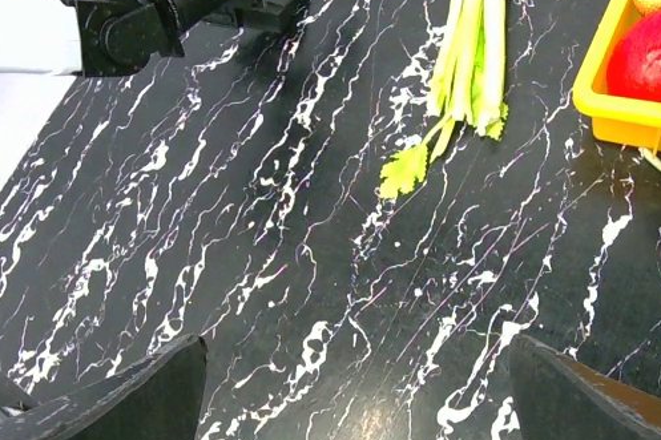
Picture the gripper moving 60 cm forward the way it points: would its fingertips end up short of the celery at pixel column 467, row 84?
no
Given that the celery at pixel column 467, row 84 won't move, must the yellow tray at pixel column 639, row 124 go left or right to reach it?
left
